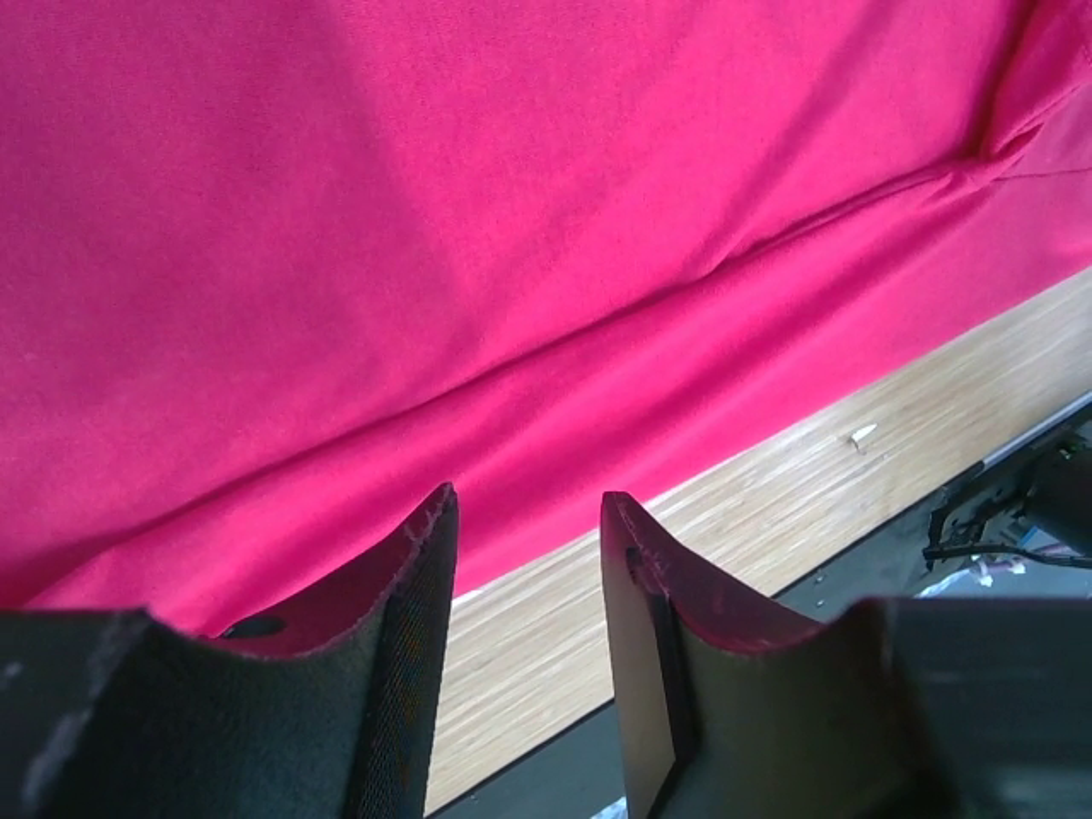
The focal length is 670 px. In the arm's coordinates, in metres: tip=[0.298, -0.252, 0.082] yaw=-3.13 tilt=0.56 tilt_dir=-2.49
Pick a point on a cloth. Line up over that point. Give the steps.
Cloth: at (343, 256)
Going straight down, the gripper lands at: (434, 370)
Offset right in the picture ≈ -0.022 m
Offset up in the picture ≈ 0.039 m
Picture right, in the arm's axes = (cos(yaw), sin(yaw)) = (cos(-3.13), sin(-3.13)) = (-1.000, -0.012)
Picture up, in the arm's axes = (-sin(yaw), cos(yaw)) = (0.012, -1.000)
Move = offset right × picture right + offset up × picture up = -0.022 × (-1.000, -0.012) + 0.039 × (0.012, -1.000) = (0.022, -0.039) m
Goal = tip + move = (0.298, -0.252) + (0.022, -0.039) = (0.320, -0.291) m
Length of the move = √(0.022² + (-0.039)²) = 0.045 m
Lined up before the move (within 0.02 m)? 0.045 ≥ 0.02, so no
